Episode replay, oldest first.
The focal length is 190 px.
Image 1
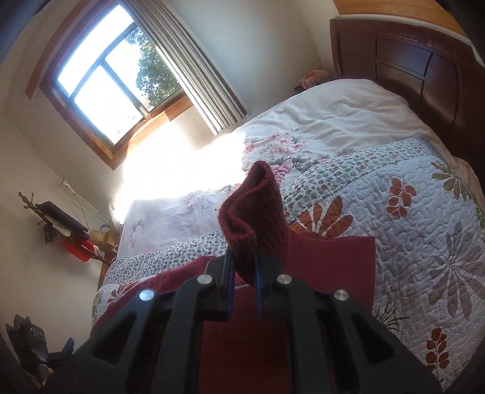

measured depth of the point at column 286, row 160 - 28.9 inches
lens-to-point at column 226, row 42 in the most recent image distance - 46.3 inches
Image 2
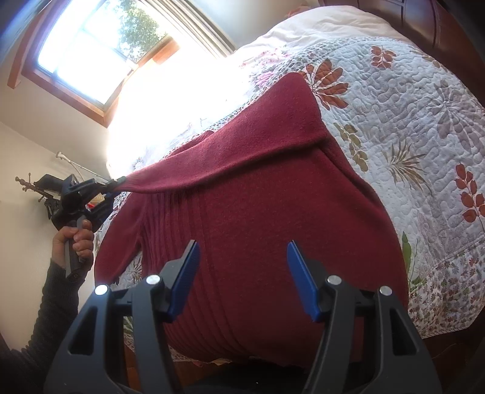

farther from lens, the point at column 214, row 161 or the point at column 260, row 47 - The point at column 260, row 47
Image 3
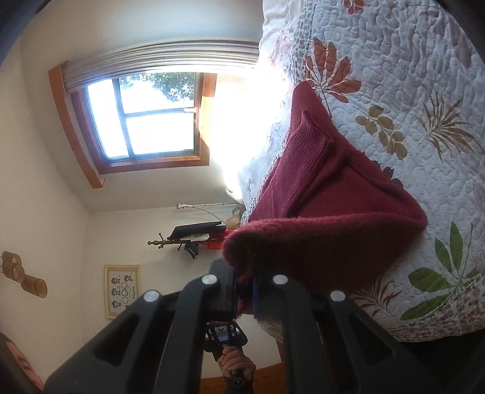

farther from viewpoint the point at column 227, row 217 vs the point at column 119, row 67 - The point at column 227, row 217
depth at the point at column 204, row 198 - 125.5 inches
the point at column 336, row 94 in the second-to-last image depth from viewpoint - 11.2 inches
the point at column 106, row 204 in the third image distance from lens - 106.9 inches
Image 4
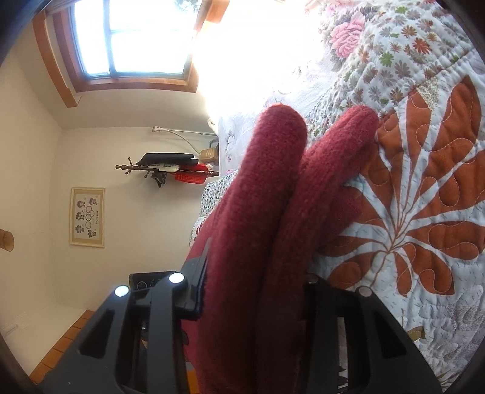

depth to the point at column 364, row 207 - 4.5 inches
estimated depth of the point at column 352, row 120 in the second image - 10.8 inches
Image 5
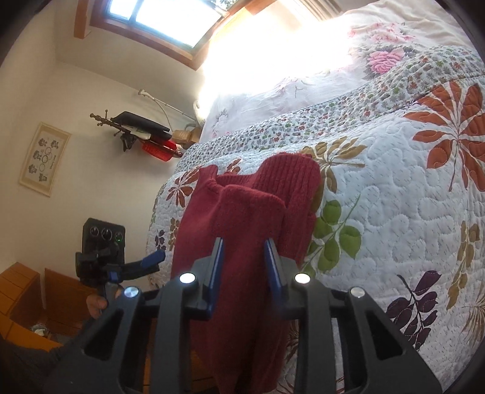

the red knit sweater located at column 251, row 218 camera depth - 6.1 inches
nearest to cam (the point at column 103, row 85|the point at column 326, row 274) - The point at column 326, row 274
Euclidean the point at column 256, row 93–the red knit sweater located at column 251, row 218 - 36.4 inches
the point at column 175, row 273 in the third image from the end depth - 97.3 inches
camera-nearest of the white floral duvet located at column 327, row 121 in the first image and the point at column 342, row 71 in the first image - The white floral duvet located at column 327, row 121 in the first image
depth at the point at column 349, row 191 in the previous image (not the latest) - 4.8 inches
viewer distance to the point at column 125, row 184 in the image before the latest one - 92.4 inches
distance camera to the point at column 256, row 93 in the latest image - 34.5 inches
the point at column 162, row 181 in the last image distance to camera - 99.2 inches
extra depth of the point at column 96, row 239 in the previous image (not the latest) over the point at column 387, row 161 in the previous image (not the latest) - 76.9 inches
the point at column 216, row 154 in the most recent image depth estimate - 20.2 inches
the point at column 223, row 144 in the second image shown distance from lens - 12.3 inches
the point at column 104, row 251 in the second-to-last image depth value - 81.4 inches
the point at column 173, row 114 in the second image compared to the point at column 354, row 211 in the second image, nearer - The point at column 354, row 211 in the second image
